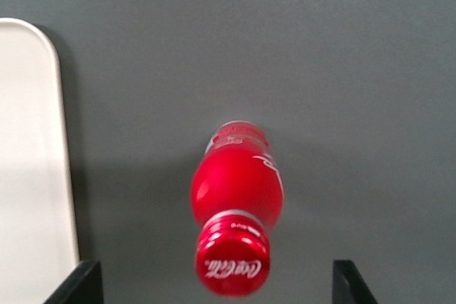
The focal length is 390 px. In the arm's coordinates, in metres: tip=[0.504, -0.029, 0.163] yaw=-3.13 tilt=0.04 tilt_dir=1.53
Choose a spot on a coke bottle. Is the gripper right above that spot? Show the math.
Coke bottle: at (235, 206)
Where the gripper would land: (213, 267)
Error right in the image ~ 0.009 m
Error up in the image ~ 0.019 m
Image right, in the arm's axes = (cos(yaw), sin(yaw)) = (cos(-3.13), sin(-3.13)) = (-1.000, -0.012)
Image up, in the arm's axes = (-sin(yaw), cos(yaw)) = (0.012, -1.000)
Move = error right * image right + error up * image up = 0.009 * (-1.000, -0.012) + 0.019 * (0.012, -1.000) = (-0.009, -0.019) m
Target = tip + move = (0.504, -0.029) + (-0.009, -0.019) = (0.495, -0.048) m
Distance to move = sqrt((-0.009)**2 + (-0.019)**2) = 0.021 m
Lined up (within 0.02 m)? 0.021 >= 0.02, so no
